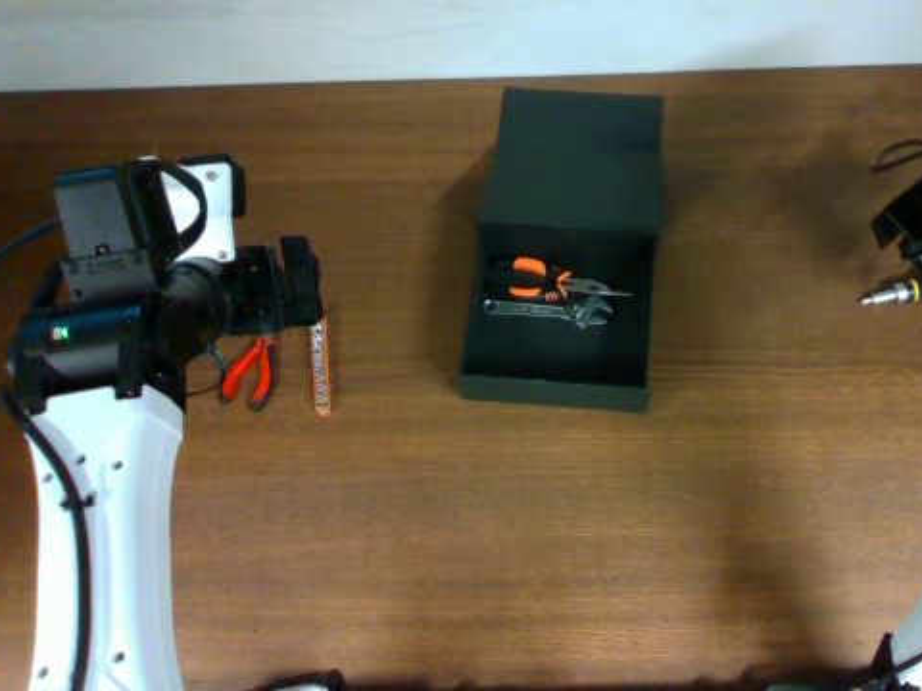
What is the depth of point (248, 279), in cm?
63.7
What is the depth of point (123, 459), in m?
0.439
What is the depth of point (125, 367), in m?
0.455
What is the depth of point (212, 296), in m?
0.589
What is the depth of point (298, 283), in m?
0.656
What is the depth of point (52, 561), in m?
0.419
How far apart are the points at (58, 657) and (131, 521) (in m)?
0.067
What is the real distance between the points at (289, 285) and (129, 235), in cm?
15.6
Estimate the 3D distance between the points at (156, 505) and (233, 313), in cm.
19.6
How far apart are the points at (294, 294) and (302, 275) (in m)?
0.016
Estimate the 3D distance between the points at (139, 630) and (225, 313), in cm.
25.1
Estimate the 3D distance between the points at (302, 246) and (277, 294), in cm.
4.3
